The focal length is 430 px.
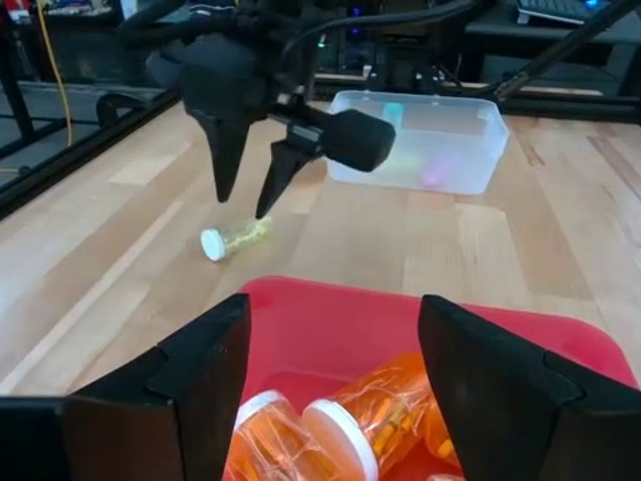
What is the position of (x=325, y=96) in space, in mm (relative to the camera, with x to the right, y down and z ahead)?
(7, -240, 726)

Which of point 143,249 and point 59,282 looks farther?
point 143,249

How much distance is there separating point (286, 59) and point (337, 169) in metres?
0.222

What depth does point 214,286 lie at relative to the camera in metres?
0.328

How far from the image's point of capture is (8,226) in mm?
386

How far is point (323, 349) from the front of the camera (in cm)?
25.5

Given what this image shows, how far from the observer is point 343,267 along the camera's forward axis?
355 millimetres

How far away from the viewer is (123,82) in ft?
9.850

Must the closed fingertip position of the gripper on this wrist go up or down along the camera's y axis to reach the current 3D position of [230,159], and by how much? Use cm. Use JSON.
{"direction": "up", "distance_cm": 8.3}

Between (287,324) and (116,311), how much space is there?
0.449ft

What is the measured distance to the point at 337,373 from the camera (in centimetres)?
26.2

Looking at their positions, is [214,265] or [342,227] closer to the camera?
[214,265]

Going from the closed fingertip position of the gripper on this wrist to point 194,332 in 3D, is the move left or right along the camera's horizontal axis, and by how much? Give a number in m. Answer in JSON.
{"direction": "left", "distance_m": 0.028}

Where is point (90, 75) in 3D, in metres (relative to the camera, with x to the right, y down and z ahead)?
(-1.650, -1.180, 2.996)

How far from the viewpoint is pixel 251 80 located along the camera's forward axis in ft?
0.812

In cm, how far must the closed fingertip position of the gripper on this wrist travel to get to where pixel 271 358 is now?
16.6

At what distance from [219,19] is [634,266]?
1.237 ft

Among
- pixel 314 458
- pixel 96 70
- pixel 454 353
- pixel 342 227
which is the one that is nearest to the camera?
pixel 454 353

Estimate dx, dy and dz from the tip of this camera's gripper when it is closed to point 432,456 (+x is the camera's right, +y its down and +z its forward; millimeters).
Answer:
(51, 86, 104)

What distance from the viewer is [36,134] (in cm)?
254.5

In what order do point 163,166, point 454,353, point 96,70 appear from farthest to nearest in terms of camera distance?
point 96,70, point 163,166, point 454,353

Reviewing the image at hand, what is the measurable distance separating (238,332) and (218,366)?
13 mm

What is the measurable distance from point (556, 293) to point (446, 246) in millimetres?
91

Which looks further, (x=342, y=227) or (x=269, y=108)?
(x=342, y=227)

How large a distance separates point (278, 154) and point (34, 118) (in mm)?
3180

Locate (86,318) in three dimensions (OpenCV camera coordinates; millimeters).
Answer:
(-166, 55, 295)

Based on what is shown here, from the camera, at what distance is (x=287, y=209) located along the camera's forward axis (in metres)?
0.430
